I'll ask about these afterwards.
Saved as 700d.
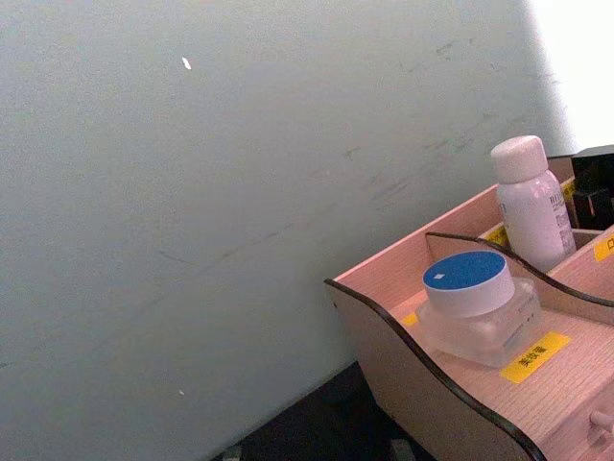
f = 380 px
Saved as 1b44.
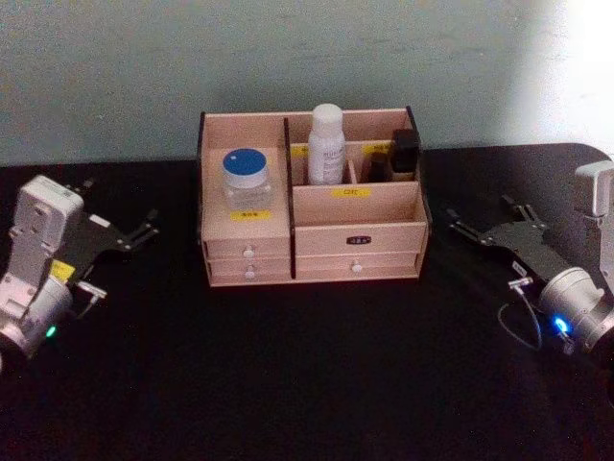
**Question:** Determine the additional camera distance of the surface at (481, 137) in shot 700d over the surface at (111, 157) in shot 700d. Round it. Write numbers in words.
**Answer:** twelve centimetres

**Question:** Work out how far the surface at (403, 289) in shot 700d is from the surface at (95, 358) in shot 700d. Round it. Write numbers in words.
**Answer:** thirty centimetres

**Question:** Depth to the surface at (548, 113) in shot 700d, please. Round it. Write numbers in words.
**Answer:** forty-seven centimetres

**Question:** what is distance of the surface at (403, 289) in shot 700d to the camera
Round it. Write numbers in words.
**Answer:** thirty-seven centimetres

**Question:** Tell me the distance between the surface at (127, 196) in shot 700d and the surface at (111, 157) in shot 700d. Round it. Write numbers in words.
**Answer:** four centimetres

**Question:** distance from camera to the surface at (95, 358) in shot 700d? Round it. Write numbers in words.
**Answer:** thirty-six centimetres

